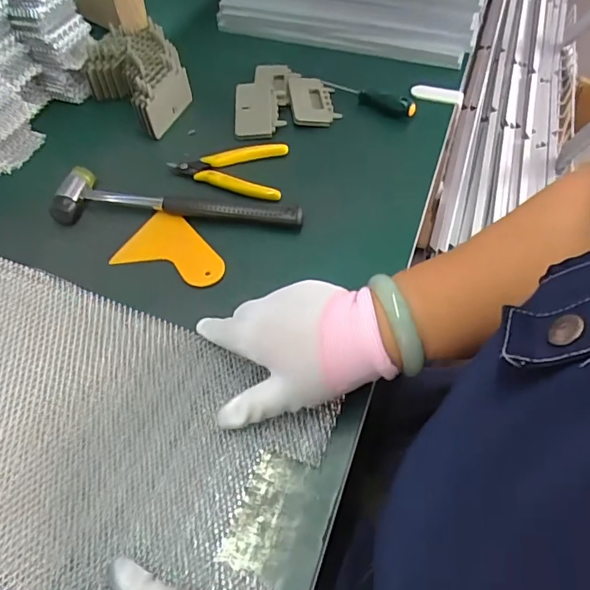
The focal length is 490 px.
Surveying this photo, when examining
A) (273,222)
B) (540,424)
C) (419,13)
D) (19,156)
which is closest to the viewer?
(540,424)

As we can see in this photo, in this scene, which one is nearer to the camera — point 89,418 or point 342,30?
point 89,418

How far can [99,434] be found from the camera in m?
0.350

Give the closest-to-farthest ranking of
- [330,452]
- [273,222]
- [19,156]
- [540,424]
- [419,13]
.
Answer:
[540,424] < [330,452] < [273,222] < [19,156] < [419,13]

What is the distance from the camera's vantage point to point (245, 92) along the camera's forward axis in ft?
1.884

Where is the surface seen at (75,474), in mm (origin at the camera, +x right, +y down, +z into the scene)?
(-150, 122, 334)

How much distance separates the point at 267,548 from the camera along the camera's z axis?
30.9 centimetres

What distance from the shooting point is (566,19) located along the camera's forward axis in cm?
112.3

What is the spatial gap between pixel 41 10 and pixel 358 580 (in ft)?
2.008

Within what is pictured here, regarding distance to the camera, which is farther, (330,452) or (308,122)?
(308,122)

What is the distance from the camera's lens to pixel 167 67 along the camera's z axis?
21.53 inches

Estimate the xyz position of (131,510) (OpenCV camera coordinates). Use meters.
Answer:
(-0.108, 0.142, 0.322)

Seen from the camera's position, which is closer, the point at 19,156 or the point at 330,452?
the point at 330,452

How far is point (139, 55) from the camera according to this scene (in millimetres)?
552

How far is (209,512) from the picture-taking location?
0.320 meters

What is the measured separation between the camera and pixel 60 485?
1.079 feet

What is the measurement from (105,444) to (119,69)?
43.0 centimetres

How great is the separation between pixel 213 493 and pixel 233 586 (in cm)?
5.6

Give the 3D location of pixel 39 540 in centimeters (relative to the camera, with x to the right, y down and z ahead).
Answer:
(-16.1, 15.5, 30.8)

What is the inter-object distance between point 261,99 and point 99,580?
1.620 feet

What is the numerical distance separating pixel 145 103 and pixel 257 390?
0.354 metres

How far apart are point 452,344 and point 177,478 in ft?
0.673

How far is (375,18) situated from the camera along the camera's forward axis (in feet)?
2.015
